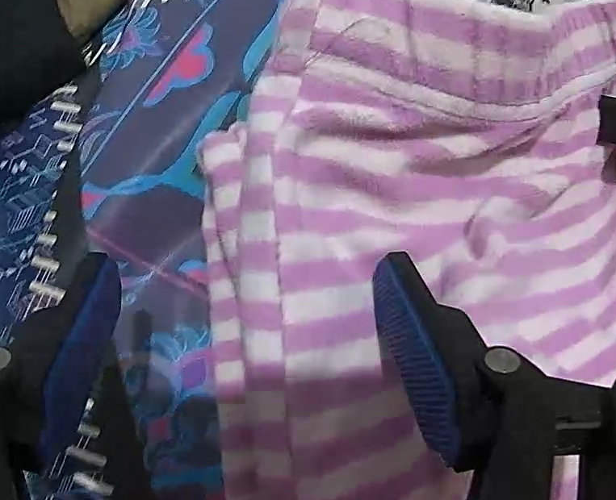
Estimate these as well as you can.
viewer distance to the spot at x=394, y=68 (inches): 5.3
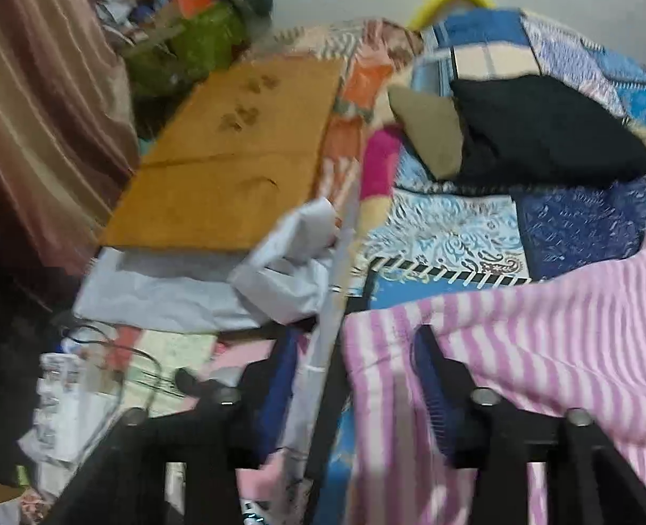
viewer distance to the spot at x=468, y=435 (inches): 2.6
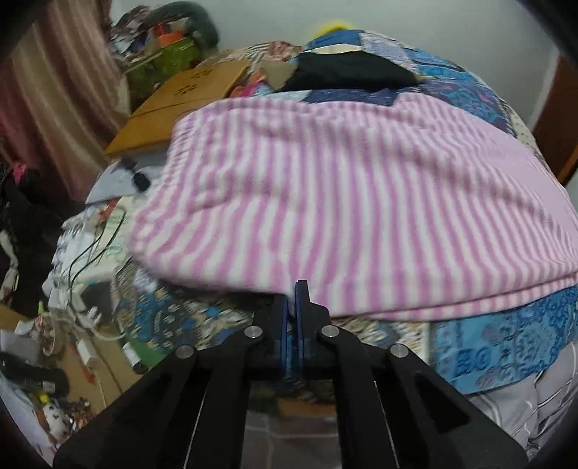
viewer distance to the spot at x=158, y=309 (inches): 5.2
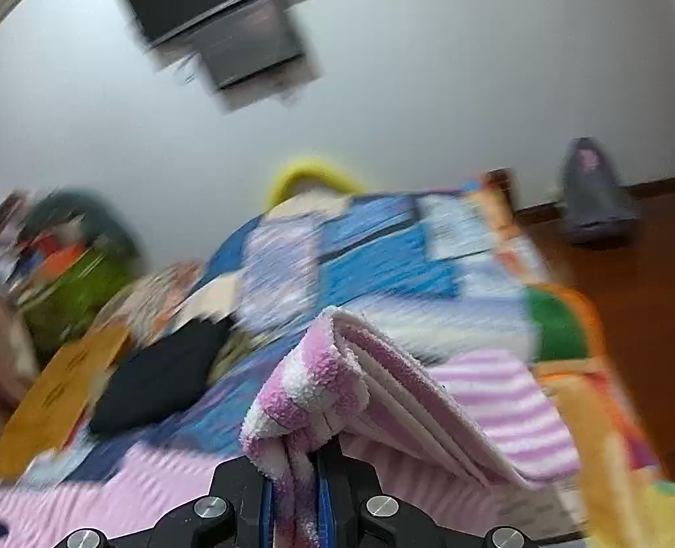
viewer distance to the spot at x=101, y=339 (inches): 39.9
